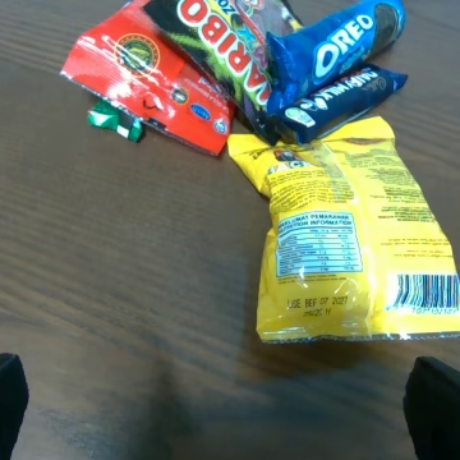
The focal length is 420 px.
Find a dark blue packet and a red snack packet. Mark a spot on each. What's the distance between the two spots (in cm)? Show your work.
Dark blue packet: at (341, 102), depth ≈ 28.7 cm
Red snack packet: at (123, 63), depth ≈ 26.3 cm
Difference across the image ≈ 14.7 cm
Depth difference = 28.7 − 26.3 = 2.4 cm
Total distance = √(difference across the image² + depth difference²) = √(14.7² + 2.4²) = 14.9 cm
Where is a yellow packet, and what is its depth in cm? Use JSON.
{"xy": [360, 280], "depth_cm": 19.3}
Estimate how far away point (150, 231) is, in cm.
24.2
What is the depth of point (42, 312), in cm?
20.9
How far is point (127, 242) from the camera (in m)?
0.237
